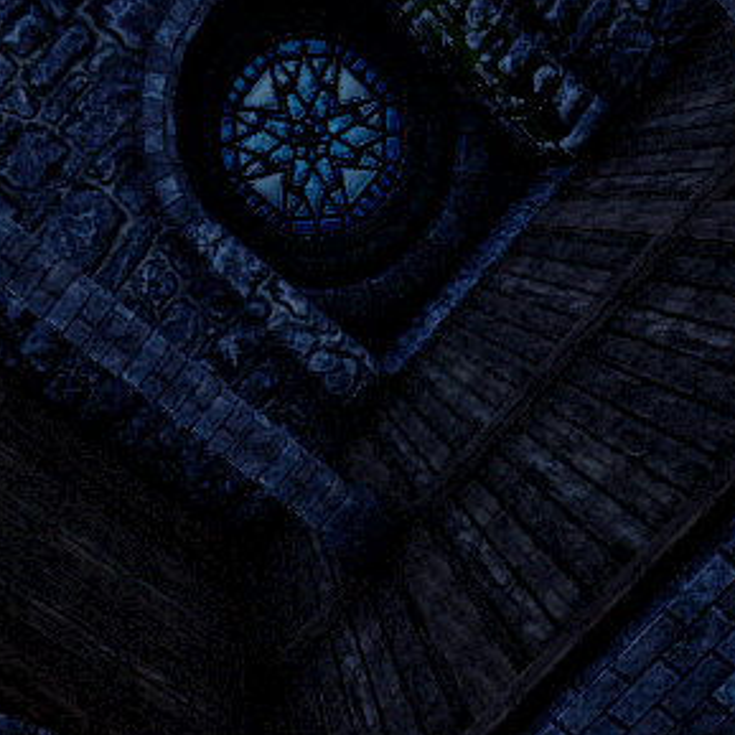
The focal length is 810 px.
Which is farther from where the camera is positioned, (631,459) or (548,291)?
(548,291)

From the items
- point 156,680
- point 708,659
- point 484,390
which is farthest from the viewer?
point 484,390

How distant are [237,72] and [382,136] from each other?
1699mm

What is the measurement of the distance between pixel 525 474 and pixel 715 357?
1.38 meters

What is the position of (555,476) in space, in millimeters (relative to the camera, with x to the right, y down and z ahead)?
(1158, 706, 5063)

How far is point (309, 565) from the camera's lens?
7.17m

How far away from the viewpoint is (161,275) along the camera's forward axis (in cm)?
816

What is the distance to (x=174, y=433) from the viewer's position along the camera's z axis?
27.8 feet

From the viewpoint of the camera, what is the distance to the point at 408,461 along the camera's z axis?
6992mm

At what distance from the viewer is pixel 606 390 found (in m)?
5.31

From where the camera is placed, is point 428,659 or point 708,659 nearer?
point 708,659

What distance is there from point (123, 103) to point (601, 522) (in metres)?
5.93

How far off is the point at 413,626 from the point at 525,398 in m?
1.92

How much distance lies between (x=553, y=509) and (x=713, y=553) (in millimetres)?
1143

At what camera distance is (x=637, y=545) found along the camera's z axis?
13.3 feet

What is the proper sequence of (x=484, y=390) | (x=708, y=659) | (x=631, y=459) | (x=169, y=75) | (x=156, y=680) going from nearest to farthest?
(x=708, y=659)
(x=631, y=459)
(x=156, y=680)
(x=484, y=390)
(x=169, y=75)

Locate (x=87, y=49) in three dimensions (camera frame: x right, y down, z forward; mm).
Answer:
(-2571, -2845, 7694)

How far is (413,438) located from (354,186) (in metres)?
3.50

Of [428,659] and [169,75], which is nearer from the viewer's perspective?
[428,659]

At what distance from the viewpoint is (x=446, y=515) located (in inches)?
229

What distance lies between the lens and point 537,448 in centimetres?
547

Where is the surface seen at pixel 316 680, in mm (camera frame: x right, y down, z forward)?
(-369, 2272, 5625)

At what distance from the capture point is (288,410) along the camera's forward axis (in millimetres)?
8656
